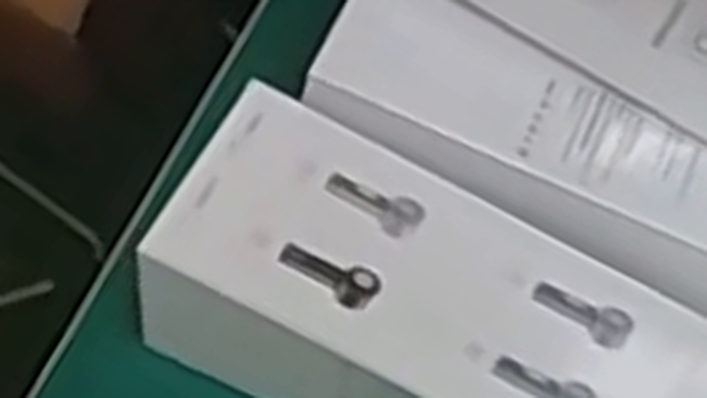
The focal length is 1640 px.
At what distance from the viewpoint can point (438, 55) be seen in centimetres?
54.0

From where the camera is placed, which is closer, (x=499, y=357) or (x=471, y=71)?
(x=499, y=357)

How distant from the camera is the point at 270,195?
0.502m

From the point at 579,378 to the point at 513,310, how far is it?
1.11 inches

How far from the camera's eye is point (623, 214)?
52.2 centimetres

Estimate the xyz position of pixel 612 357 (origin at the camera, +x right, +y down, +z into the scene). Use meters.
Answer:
(0.077, 0.047, 0.492)

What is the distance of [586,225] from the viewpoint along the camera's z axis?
518mm

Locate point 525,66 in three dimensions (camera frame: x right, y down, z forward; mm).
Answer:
(57, -43, 542)

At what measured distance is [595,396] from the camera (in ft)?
1.572

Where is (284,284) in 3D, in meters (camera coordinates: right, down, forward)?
(-0.021, 0.026, 0.490)

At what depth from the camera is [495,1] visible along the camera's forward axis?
536 mm

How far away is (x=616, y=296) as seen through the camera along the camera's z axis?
502mm

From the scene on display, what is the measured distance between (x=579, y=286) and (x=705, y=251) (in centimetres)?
4.7

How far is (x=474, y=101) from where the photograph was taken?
0.532 metres

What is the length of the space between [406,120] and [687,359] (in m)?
0.115

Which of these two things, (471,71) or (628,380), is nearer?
(628,380)

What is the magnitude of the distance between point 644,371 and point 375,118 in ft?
0.379

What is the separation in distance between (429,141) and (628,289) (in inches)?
3.05

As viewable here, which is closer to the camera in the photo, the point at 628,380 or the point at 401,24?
the point at 628,380

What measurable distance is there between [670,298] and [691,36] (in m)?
0.081

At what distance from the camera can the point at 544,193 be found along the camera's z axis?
0.521 meters
